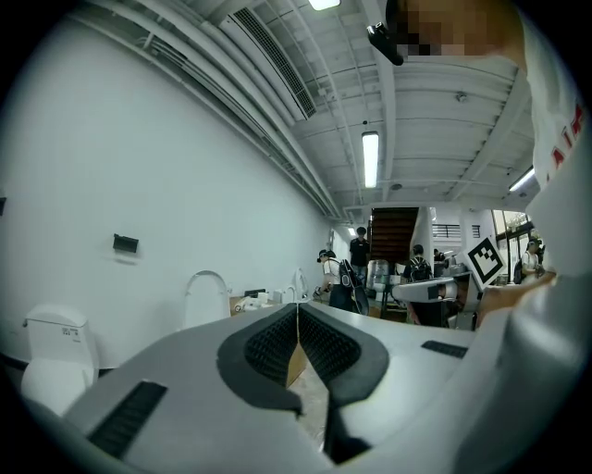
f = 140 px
Operator: Determine the distance from the point at x=410, y=238 to the raised lid at x=205, y=299.
Robot: 482 centimeters
Operator: Range to the raised lid at x=205, y=299?
Robot: 87 centimeters
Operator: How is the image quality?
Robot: The picture is reasonably clear but strongly curved by the fisheye lens, with dark corners and a blurred patch over the nearest person's face.
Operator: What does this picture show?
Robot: It is a fisheye view from a gripper with dark, ridged fingers, looking into a white-walled indoor space with toilets along the left and several people in the background.
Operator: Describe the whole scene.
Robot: A gripper with dark, ridged fingers fills the lower middle of a wide, round fisheye view. On the left are a plain pale wall and white toilets, one with its lid up, while several people and a dark staircase are farther back. A person in a white top leans in at the upper right, near a black-and-white square marker, under a white ceiling with exposed pipes and long lights.
